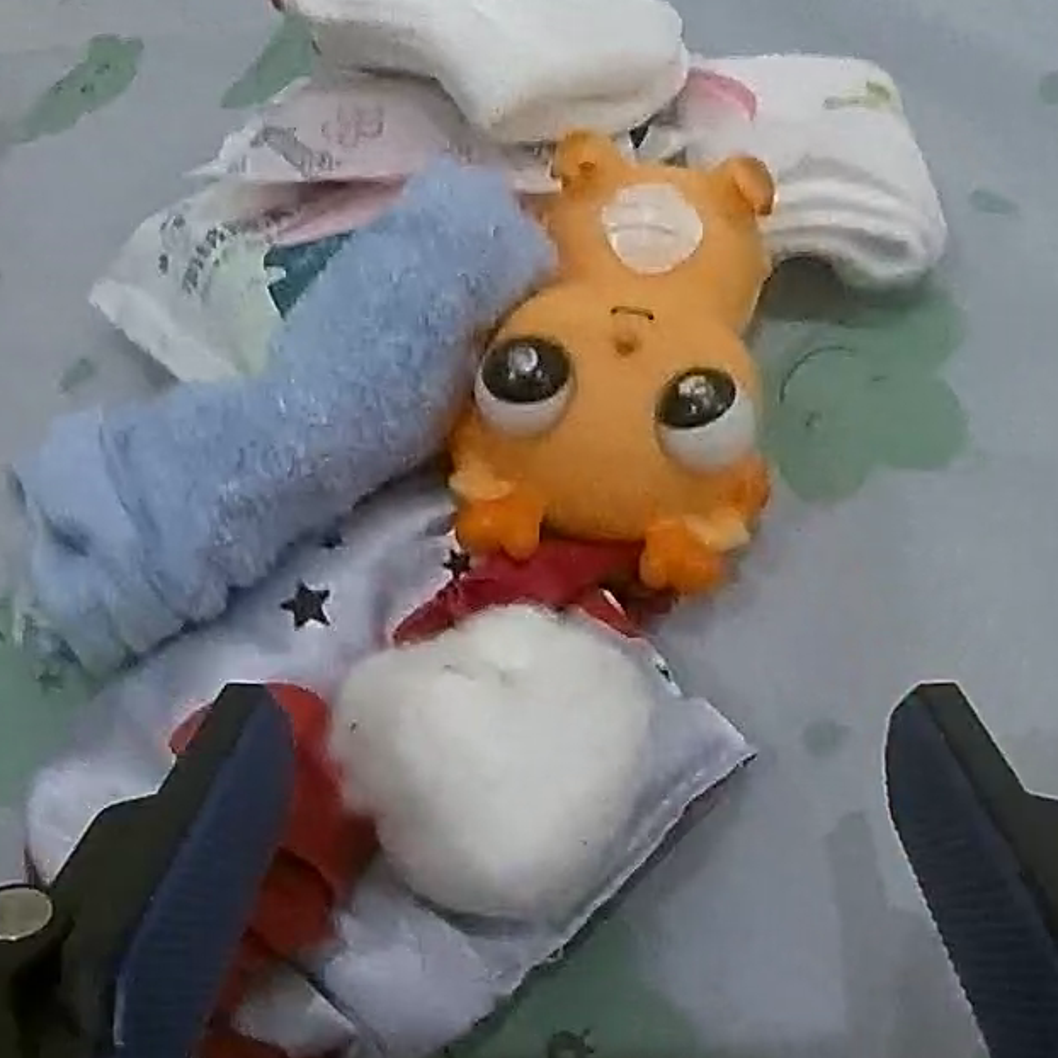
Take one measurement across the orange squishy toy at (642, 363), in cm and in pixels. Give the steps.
Physical span ≈ 4.5 cm
Edge pixels: (494, 328), (759, 392)
Span in pixels = √((759 - 494)² + (392 - 328)²) = 273 px
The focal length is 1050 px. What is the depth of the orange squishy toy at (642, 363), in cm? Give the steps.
Distance = focal length · physical span / span in pixels = 1050 · 4.5 / 273 = 17.3 cm
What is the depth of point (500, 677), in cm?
13.0
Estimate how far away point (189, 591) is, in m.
0.153
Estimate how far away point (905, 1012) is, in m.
0.131
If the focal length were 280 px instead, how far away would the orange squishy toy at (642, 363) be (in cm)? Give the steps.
Distance = focal length · physical span / span in pixels = 280 · 4.5 / 273 = 4.6 cm
